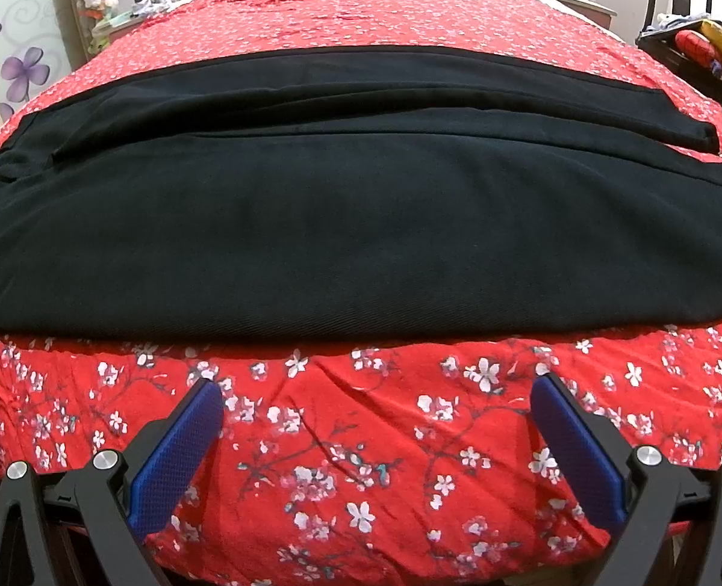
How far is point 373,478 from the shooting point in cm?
10.0

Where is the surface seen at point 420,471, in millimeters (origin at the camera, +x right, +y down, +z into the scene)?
(17, 53, 100)

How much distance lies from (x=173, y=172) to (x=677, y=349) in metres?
0.267

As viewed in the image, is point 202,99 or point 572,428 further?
point 202,99

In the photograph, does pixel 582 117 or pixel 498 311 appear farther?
pixel 582 117

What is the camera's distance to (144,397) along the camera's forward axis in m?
0.115

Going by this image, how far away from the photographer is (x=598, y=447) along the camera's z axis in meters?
0.069

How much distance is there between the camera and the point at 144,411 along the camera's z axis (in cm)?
11.2

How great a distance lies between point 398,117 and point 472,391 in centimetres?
16.4

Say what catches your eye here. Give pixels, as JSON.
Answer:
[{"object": "leg cuffs", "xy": [710, 140]}]

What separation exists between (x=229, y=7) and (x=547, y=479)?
119.0cm

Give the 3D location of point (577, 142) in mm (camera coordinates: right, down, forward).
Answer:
(135, -92, 190)

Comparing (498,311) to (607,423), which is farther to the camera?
(498,311)

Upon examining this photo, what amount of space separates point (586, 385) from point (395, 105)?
0.187 metres

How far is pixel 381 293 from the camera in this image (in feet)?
0.434

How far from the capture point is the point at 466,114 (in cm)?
20.5

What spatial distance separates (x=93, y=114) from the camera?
21.7 centimetres

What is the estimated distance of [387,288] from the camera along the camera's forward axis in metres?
0.133
